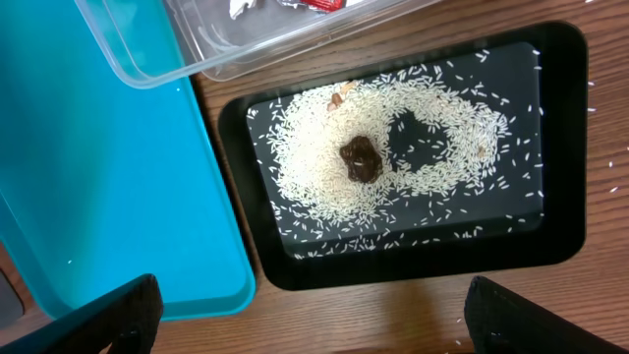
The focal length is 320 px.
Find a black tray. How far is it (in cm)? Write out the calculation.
Location: (543, 242)
Edges: (246, 215), (585, 134)
Size in pixels = √((585 − 246)² + (215 − 134)²) = 349 px
Physical size ≈ 28.9 cm
Distance = focal length × physical size ÷ size in pixels = 320 × 28.9 ÷ 349 = 26.5 cm
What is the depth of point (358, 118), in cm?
27.7
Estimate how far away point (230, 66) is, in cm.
28.2
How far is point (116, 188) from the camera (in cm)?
34.6
